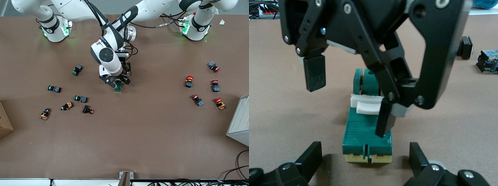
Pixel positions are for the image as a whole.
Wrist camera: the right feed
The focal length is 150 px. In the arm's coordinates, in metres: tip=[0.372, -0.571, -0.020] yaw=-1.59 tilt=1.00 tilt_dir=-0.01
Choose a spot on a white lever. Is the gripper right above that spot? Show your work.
White lever: at (367, 105)
Spot straight below the gripper: (365, 151)
Gap right in the picture ≈ 0.005 m
Gap up in the picture ≈ 0.016 m
Picture right, in the arm's axes = (cos(yaw), sin(yaw)) = (cos(-1.59), sin(-1.59)) = (-0.019, -1.000)
Picture up, in the arm's axes = (-sin(yaw), cos(yaw)) = (1.000, -0.019)
Move = gap right * picture right + gap up * picture up = 0.005 * (-0.019, -1.000) + 0.016 * (1.000, -0.019) = (0.016, -0.005) m
Goal = tip + move = (0.372, -0.571) + (0.016, -0.005) = (0.388, -0.576) m
Length of the move = sqrt(0.016^2 + (-0.005)^2) = 0.017 m
Lined up (within 0.02 m)? 0.017 < 0.02, so yes
